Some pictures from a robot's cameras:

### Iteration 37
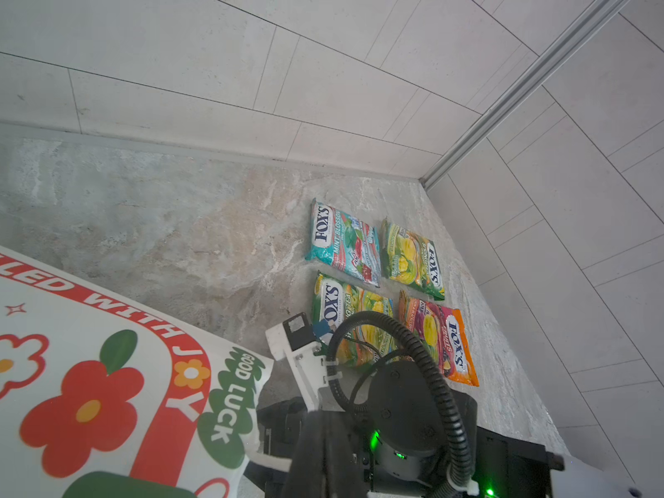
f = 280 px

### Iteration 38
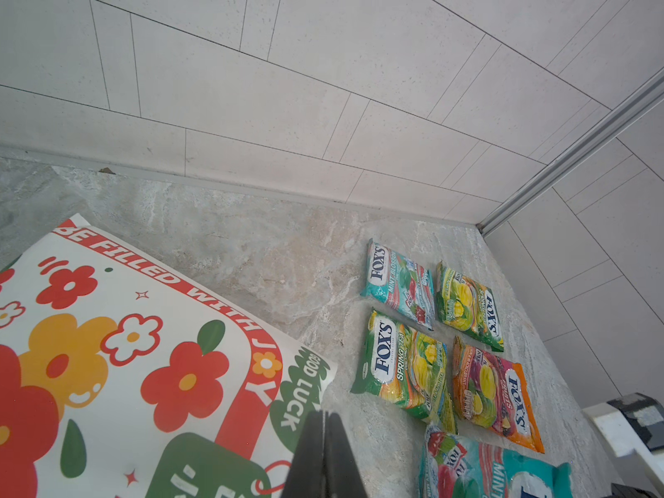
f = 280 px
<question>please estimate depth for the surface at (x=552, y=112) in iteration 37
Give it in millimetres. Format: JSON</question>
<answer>{"value_mm": 629}</answer>
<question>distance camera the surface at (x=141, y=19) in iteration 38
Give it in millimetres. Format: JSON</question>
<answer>{"value_mm": 323}</answer>
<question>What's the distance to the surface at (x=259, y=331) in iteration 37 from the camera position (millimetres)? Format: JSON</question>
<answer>{"value_mm": 362}</answer>
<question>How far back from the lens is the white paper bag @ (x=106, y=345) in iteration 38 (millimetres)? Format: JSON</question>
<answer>{"value_mm": 190}</answer>
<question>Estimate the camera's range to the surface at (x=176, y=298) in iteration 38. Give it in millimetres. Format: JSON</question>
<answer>{"value_mm": 225}</answer>
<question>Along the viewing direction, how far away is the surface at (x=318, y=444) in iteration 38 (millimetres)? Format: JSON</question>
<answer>{"value_mm": 69}</answer>
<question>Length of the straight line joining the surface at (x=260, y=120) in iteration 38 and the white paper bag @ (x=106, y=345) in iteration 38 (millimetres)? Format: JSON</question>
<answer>{"value_mm": 364}</answer>
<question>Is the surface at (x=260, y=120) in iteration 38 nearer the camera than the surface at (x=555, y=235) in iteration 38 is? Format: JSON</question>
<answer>{"value": true}</answer>
